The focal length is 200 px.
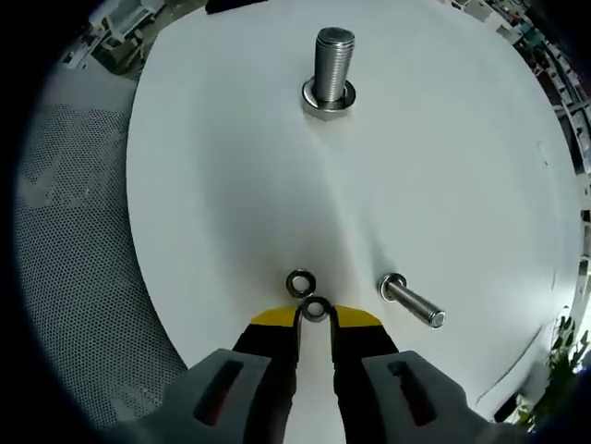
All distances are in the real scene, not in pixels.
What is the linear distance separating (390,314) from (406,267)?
0.123ft

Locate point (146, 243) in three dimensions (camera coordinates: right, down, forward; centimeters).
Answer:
(-14.4, 1.9, 12.8)

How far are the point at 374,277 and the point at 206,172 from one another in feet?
0.47

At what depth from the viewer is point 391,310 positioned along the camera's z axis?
0.13 metres

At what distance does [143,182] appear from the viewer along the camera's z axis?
130 mm

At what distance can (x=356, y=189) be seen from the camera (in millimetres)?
129

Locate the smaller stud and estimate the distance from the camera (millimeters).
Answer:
[411, 301], 90 millimeters

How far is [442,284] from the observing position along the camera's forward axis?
127mm

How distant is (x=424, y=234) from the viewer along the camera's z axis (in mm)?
128

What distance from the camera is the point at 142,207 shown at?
129 mm

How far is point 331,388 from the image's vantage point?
12.5 cm

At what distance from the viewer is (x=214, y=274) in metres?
0.13

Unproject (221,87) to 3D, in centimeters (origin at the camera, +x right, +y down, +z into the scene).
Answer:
(-7.9, -12.2, 13.2)

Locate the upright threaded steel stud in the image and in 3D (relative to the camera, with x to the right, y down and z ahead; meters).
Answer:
(331, 68), at (0.013, -0.086, 0.085)

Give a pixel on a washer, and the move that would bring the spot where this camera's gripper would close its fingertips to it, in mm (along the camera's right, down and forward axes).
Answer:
[318, 308], offset (-5, 4, -3)

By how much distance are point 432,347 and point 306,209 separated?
171mm

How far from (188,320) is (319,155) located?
169mm
